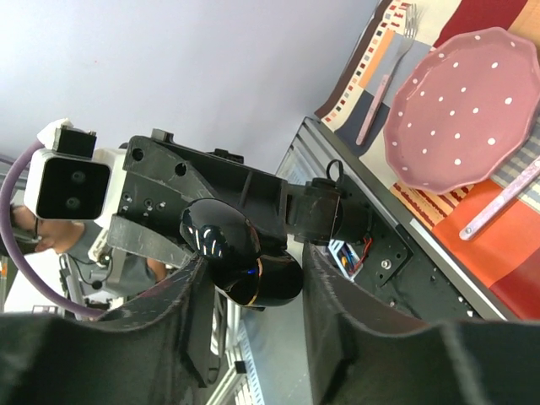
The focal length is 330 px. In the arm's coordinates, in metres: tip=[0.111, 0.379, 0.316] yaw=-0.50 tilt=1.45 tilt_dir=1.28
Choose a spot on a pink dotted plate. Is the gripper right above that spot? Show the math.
Pink dotted plate: pixel (464, 110)
Spot straight below the gripper: (261, 250)
Error right in the picture ≈ -0.018 m (measured parallel to the ground, though from here the point appears right of the landing spot)
Error up in the picture ≈ 0.226 m
Picture right, in the arm's axes = (cos(yaw), sin(yaw)) = (cos(-0.50), sin(-0.50)) = (0.878, -0.479)
Picture up, in the arm's axes = (-sin(yaw), cos(yaw)) = (0.479, 0.878)
Move = error right × picture right + error up × picture up = -0.018 × (0.878, -0.479) + 0.226 × (0.479, 0.878) = (0.092, 0.207) m
New position = tip + move = (0.111, 0.379) + (0.092, 0.207) = (0.203, 0.586) m
Distance to move = √(0.092² + 0.207²) = 0.227 m
Lined up (within 0.02 m)? 0.227 ≥ 0.02, so no
